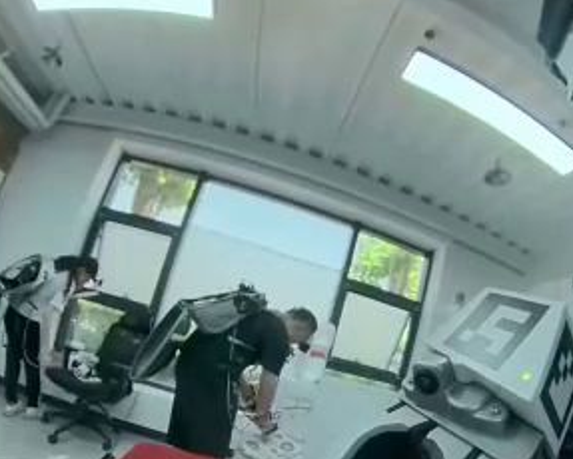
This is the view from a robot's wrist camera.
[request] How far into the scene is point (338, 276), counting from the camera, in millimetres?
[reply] 3327
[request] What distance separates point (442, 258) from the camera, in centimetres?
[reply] 324.0
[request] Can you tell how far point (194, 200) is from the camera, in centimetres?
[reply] 343.2
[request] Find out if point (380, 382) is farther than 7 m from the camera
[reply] Nope
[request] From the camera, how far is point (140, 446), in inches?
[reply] 19.4
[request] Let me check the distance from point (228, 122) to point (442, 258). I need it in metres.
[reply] 2.730
